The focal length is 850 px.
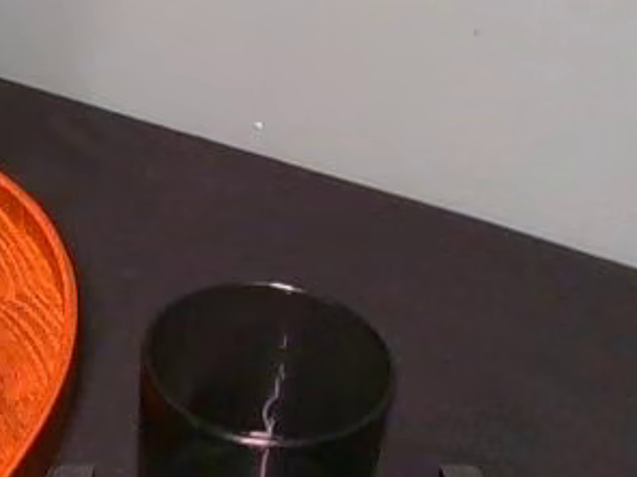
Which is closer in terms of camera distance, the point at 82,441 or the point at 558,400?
the point at 82,441

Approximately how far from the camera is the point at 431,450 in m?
0.28

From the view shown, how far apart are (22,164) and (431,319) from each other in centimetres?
21.8

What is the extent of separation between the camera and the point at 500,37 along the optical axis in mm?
392

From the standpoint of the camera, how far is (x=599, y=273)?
0.39 meters

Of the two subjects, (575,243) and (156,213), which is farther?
(575,243)

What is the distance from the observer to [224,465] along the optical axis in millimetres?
197

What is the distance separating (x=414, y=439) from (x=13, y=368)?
0.14m

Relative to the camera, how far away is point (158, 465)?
21.4 cm

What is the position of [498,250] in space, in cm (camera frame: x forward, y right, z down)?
(40.0, 8.2, 0.6)

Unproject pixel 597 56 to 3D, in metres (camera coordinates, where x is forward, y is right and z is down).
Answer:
(0.381, 0.120, -0.079)

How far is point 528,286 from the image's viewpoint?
1.231 ft

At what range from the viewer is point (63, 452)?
257 mm

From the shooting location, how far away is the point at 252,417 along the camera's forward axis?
0.27 m

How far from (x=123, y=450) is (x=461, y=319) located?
5.90 inches

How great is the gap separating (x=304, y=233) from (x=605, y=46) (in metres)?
0.15

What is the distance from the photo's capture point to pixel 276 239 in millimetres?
382

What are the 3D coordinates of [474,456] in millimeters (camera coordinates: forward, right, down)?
(280, 50, 71)

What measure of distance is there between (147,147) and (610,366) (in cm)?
25.2

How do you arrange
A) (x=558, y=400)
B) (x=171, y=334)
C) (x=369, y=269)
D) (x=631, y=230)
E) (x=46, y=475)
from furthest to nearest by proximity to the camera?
(x=631, y=230) > (x=369, y=269) > (x=558, y=400) > (x=46, y=475) > (x=171, y=334)

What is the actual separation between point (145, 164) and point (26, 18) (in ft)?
0.45

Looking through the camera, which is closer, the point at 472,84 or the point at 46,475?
the point at 46,475

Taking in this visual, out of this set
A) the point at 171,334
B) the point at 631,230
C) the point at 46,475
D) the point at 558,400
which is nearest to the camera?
the point at 171,334
